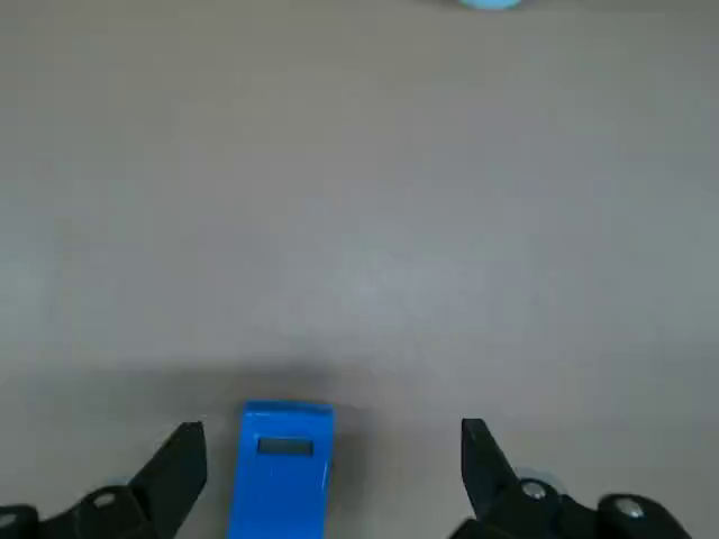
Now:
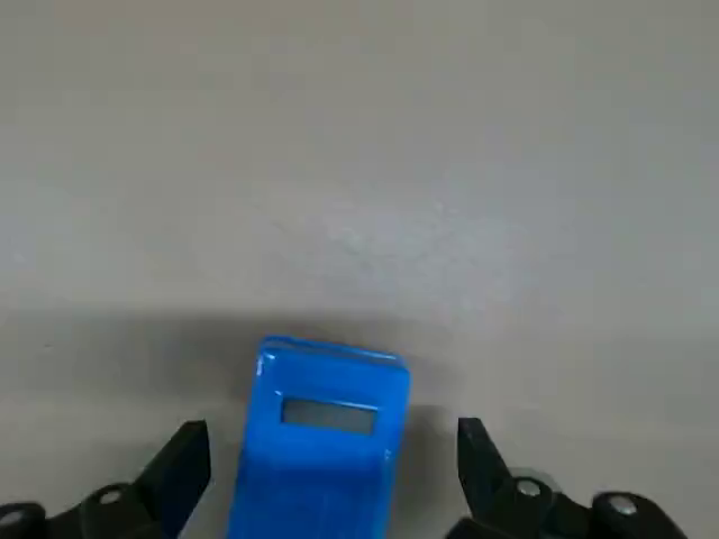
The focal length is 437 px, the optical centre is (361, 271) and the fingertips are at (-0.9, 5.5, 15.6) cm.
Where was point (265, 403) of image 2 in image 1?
[249, 443]
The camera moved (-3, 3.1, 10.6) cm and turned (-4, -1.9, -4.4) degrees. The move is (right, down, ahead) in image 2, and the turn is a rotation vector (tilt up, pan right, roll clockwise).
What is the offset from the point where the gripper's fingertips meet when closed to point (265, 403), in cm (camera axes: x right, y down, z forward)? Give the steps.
In image 1: (249, 443)
Lens distortion: small, but the point shifts too little to triangulate reliably
Estimated depth ≈ 14.2 cm
Right of the camera = (x - centre x) · depth / focal length = (265 - 361) · 14.2 / 437 = -3.1 cm
Down from the camera = (y - centre y) · depth / focal length = (403 - 271) · 14.2 / 437 = 4.3 cm
Offset = (right, down, depth) - fingertips = (-3.1, 4.3, 14.2) - (-0.9, 5.5, 15.6) = (-2.2, -1.2, -1.4) cm
If I closed now, would that point be between the fingertips? maybe
